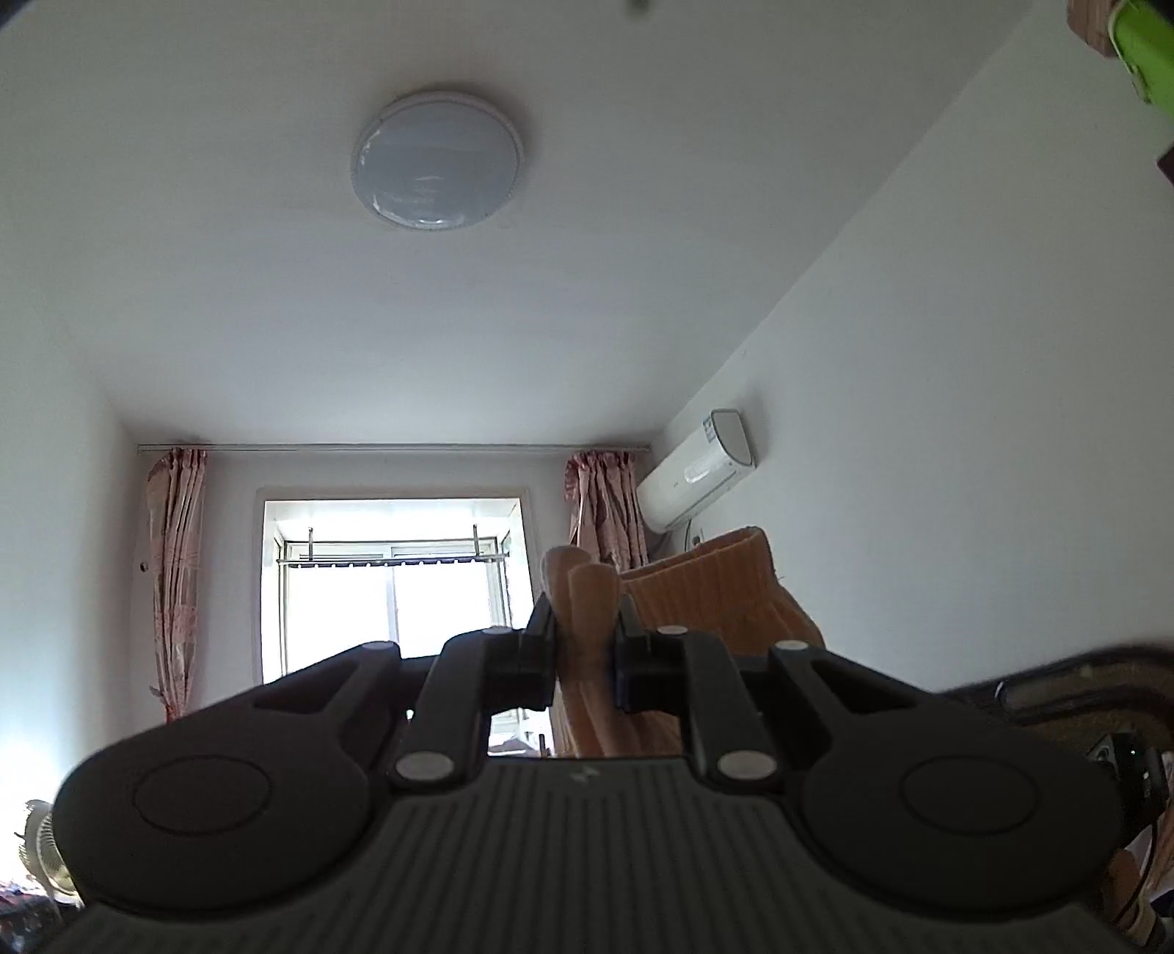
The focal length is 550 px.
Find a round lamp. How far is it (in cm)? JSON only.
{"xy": [439, 162], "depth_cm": 131.2}
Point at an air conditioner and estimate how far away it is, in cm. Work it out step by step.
Location: (698, 470)
Edge pixels: (676, 446), (716, 496)
Span in the image = √((716 - 676)² + (496 - 446)²) = 64 px
True span ≈ 29.8 cm
Distance from the camera = focal length × true span / span in the image = 550 × 29.8 / 64 = 256.1 cm
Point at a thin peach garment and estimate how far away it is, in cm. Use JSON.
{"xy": [588, 599], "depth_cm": 11.7}
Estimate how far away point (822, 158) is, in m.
1.43
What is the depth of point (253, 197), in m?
1.27
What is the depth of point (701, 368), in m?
2.51
